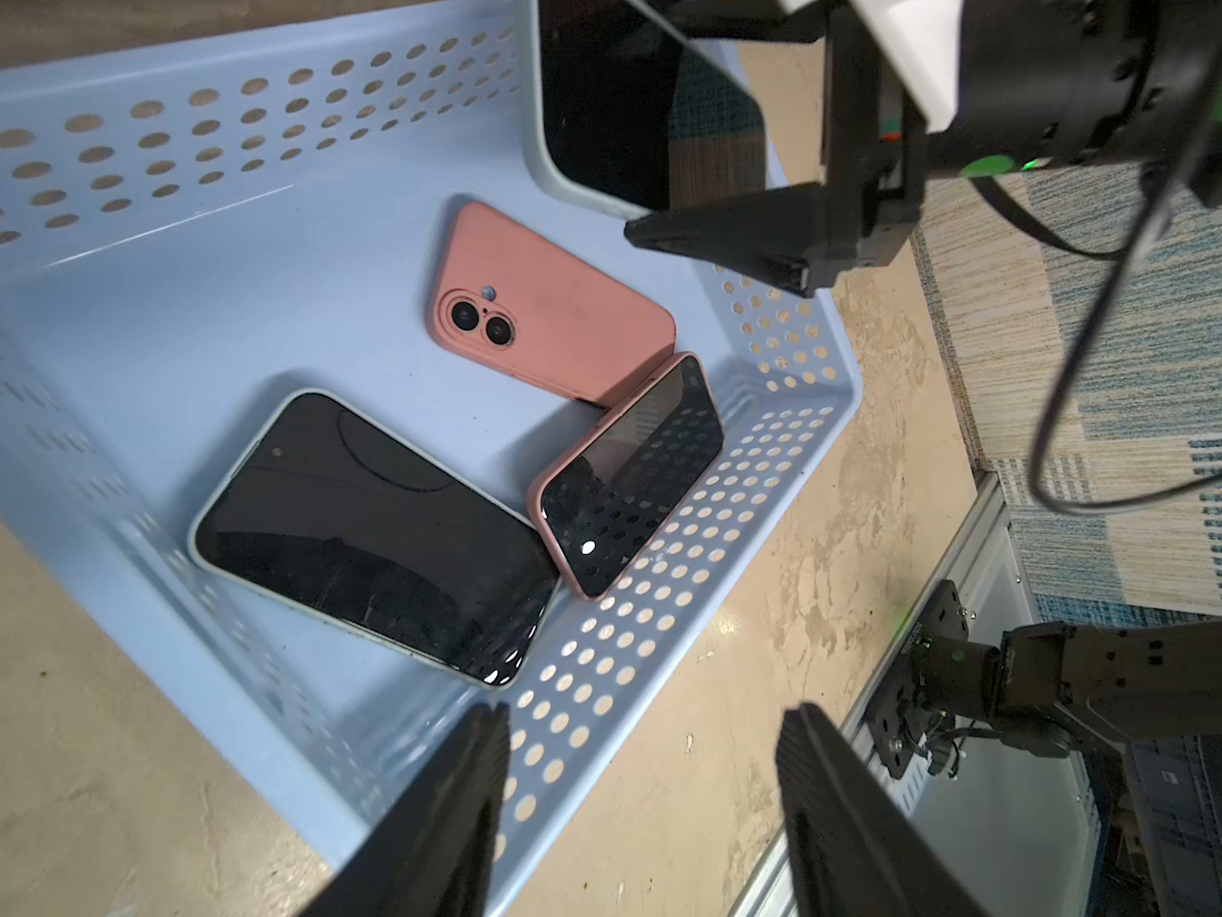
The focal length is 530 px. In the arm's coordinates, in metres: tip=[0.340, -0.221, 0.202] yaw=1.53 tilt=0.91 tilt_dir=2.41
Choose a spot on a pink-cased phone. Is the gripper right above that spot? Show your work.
Pink-cased phone: pixel (528, 311)
Where the gripper would land: (399, 620)
Gap right in the image ≈ 0.049 m
Gap up in the image ≈ 0.139 m
Image right, in the arm's axes = (cos(yaw), sin(yaw)) = (cos(1.53), sin(1.53)) = (0.041, 0.999)
Image up, in the arm's axes = (-sin(yaw), cos(yaw)) = (-0.999, 0.041)
Move = gap right × image right + gap up × image up = 0.049 × (0.041, 0.999) + 0.139 × (-0.999, 0.041) = (-0.137, 0.055) m
Target = tip + move = (0.340, -0.221) + (-0.137, 0.055) = (0.203, -0.166) m
Length of the move = √((-0.137)² + 0.055²) = 0.148 m
Lined up (within 0.02 m)? 0.148 ≥ 0.02, so no
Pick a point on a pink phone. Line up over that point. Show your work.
Pink phone: pixel (612, 489)
Where the gripper would land: (399, 620)
Gap right in the image ≈ 0.101 m
Gap up in the image ≈ 0.055 m
Image right, in the arm's axes = (cos(yaw), sin(yaw)) = (cos(1.53), sin(1.53)) = (0.041, 0.999)
Image up, in the arm's axes = (-sin(yaw), cos(yaw)) = (-0.999, 0.041)
Move = gap right × image right + gap up × image up = 0.101 × (0.041, 0.999) + 0.055 × (-0.999, 0.041) = (-0.051, 0.103) m
Target = tip + move = (0.340, -0.221) + (-0.051, 0.103) = (0.289, -0.118) m
Length of the move = √((-0.051)² + 0.103²) = 0.115 m
Lined up before the move (within 0.02 m)? 0.115 ≥ 0.02, so no
